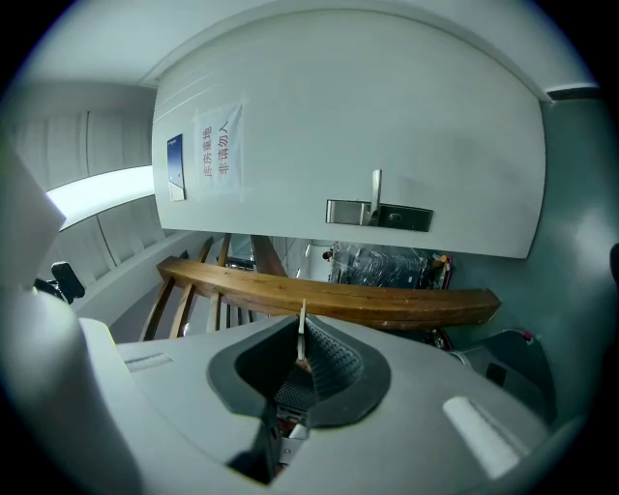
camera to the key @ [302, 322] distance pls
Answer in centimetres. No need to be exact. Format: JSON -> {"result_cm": 10}
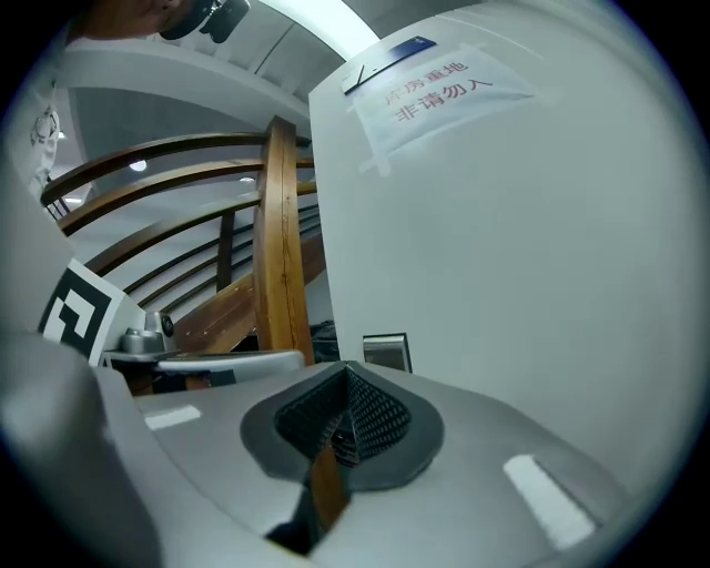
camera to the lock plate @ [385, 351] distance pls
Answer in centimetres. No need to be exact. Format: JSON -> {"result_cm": 24}
